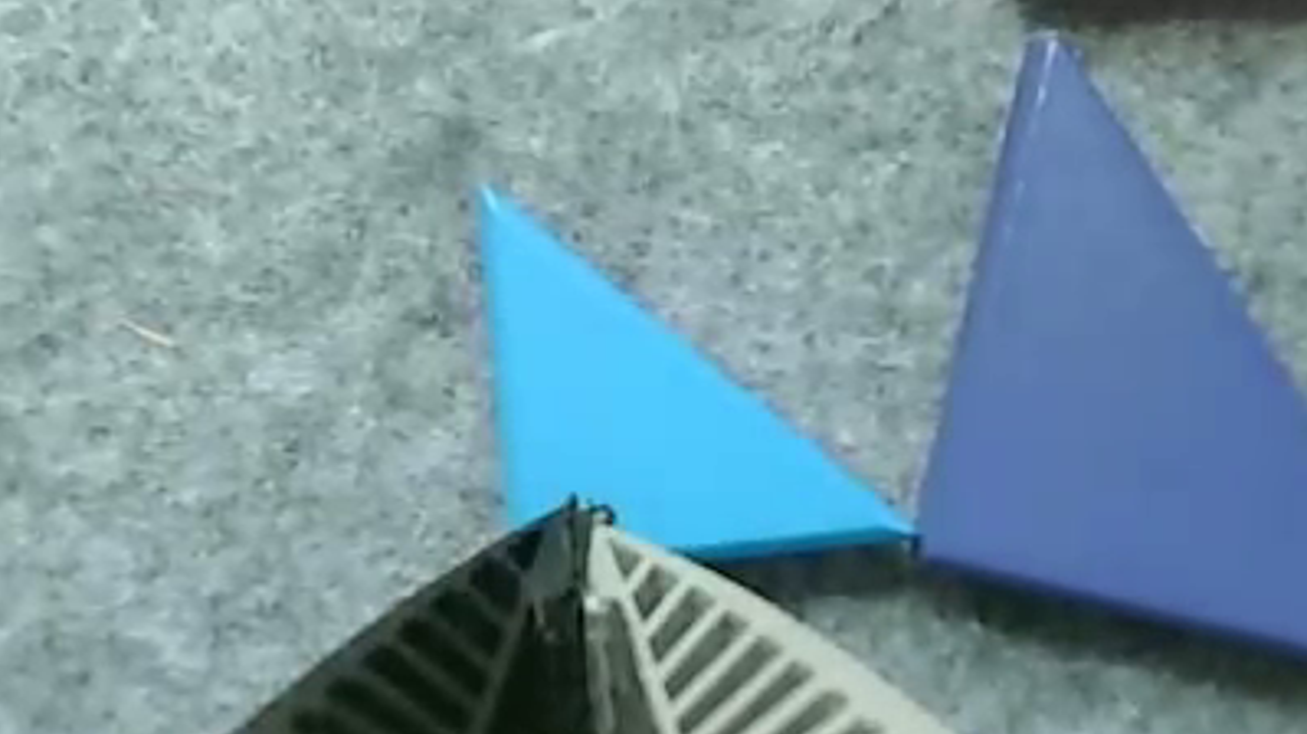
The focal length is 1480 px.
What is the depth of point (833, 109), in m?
0.136
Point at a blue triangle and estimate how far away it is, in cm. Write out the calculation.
Position in the image: (1135, 463)
Opposite edges: (964, 566), (1277, 356)
Size in pixels = sqrt((1277 - 964)^2 + (566 - 356)^2) = 377 px
Physical size ≈ 3.1 cm
Distance from the camera = focal length * physical size / size in pixels = 1480 * 3.1 / 377 = 12.2 cm
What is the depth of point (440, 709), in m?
0.101
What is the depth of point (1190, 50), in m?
0.134
